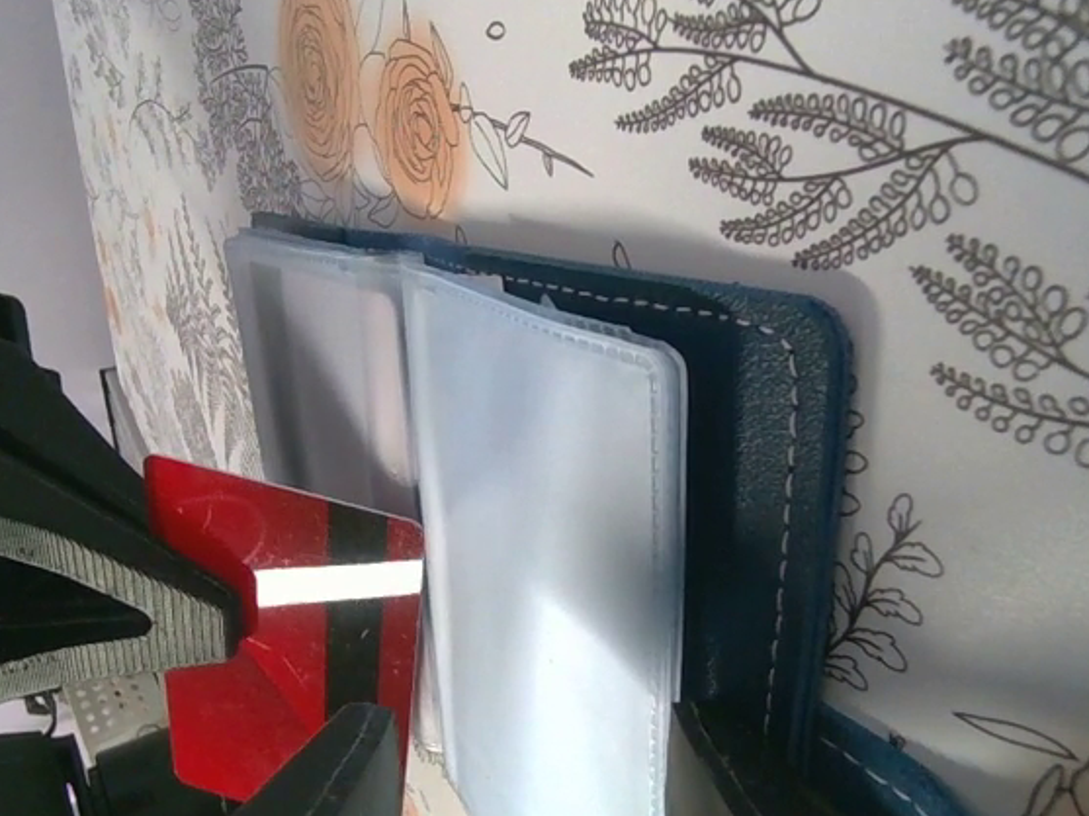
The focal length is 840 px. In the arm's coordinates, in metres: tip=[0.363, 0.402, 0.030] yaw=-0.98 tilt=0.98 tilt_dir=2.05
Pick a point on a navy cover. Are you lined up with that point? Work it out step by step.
Navy cover: pixel (761, 480)
Going straight down, the gripper lands at: (617, 713)
Gap right in the image ≈ 0.016 m
Gap up in the image ≈ 0.035 m
Image right, in the arm's axes = (cos(yaw), sin(yaw)) = (cos(-0.98), sin(-0.98)) = (0.557, -0.830)
Image up, in the arm's axes = (-sin(yaw), cos(yaw)) = (0.830, 0.557)
Move = gap right · image right + gap up · image up = 0.016 · (0.557, -0.830) + 0.035 · (0.830, 0.557) = (0.038, 0.006) m
Target = tip + move = (0.363, 0.402) + (0.038, 0.006) = (0.401, 0.408) m
Distance to move = √(0.038² + 0.006²) = 0.038 m
Lined up (within 0.02 m)? 0.038 ≥ 0.02, so no
